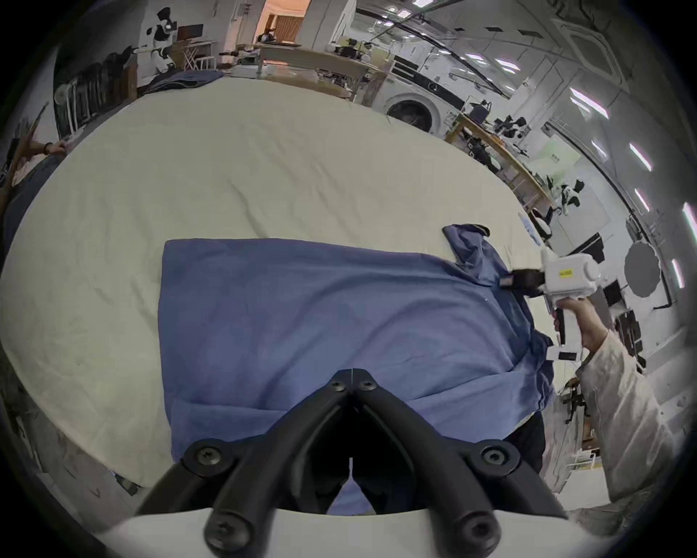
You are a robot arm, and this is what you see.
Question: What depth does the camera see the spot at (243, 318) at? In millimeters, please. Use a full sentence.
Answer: Looking through the camera, the spot at (243, 318) is about 179 millimeters away.

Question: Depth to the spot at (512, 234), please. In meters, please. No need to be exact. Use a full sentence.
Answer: The range from the camera to the spot at (512, 234) is 0.58 meters.

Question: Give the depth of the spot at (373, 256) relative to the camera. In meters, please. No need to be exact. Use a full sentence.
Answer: Seen from the camera, the spot at (373, 256) lies at a depth of 0.27 meters.

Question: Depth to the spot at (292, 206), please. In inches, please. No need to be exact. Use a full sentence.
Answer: From where the picture was taken, the spot at (292, 206) is about 11 inches away.

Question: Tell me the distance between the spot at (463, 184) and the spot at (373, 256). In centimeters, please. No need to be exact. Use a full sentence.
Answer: A straight line from the spot at (463, 184) to the spot at (373, 256) would be 57 centimeters long.

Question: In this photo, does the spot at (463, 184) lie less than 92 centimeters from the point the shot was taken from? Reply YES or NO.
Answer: YES

